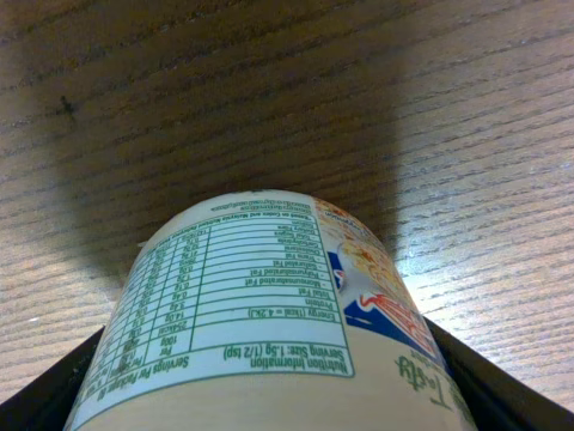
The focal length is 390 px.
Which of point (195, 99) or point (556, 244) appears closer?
point (195, 99)

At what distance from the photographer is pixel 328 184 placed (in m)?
0.089

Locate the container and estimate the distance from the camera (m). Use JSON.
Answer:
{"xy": [263, 298], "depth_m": 0.060}

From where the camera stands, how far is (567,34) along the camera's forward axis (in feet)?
0.252

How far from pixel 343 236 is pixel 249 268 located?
2.3 cm

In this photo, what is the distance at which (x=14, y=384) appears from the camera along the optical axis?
0.380 feet

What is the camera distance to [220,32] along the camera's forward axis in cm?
7.1

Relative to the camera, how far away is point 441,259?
0.103 meters

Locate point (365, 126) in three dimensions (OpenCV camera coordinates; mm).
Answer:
(16, -19, 83)

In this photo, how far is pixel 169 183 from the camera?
86mm

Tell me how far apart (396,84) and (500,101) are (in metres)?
0.022

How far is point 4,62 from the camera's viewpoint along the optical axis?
7.0cm

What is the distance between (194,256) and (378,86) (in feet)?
0.162

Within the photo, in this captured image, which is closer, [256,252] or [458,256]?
[256,252]

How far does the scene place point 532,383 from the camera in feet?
0.435

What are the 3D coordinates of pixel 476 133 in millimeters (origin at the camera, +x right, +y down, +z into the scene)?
(40, -18, 86)

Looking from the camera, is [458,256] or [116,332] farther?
[458,256]

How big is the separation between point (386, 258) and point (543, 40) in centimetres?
5.2
